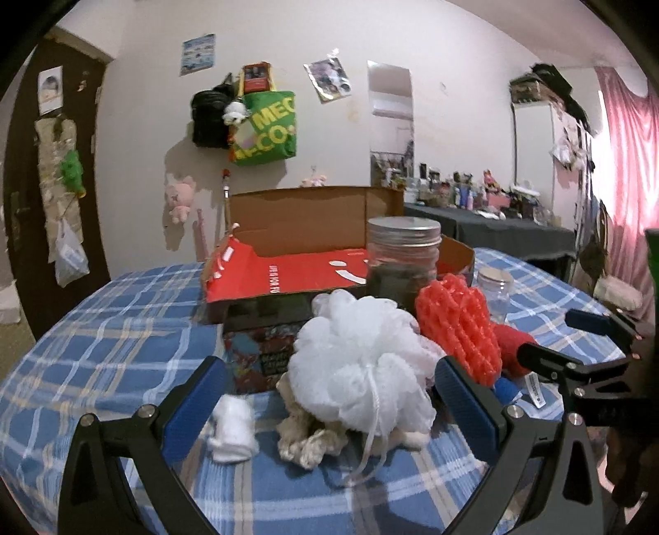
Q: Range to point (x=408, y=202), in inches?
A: I'd estimate 53.4 in.
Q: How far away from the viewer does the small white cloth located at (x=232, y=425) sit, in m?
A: I'd say 0.132 m.
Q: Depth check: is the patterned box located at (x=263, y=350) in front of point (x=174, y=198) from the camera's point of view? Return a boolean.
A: True
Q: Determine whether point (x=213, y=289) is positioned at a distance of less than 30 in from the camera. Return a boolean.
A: True
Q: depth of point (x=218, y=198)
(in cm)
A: 124.6 cm or so.
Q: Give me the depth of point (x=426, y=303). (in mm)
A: Roughly 148 mm from the viewpoint.
